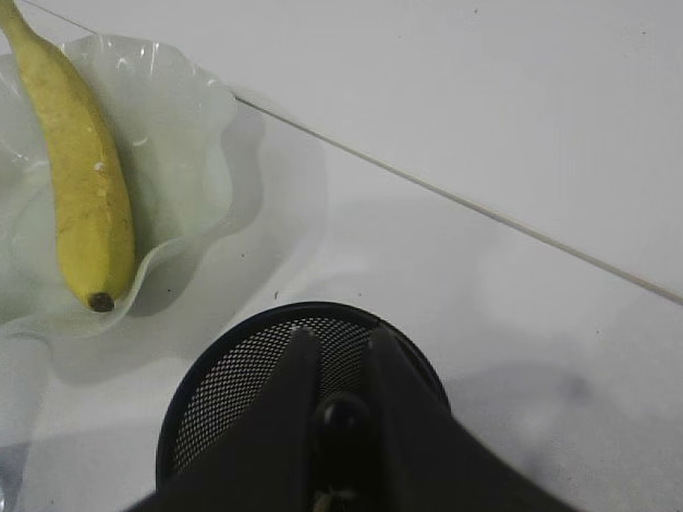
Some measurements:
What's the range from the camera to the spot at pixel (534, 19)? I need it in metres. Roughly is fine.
0.40
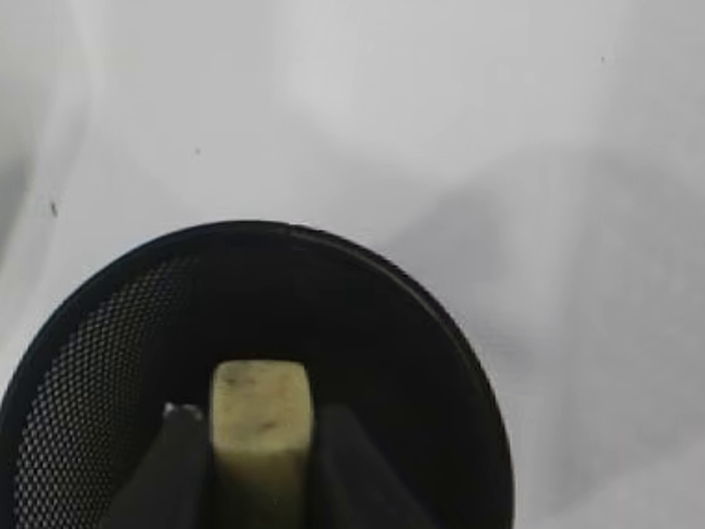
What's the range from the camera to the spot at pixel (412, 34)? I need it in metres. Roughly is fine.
0.27
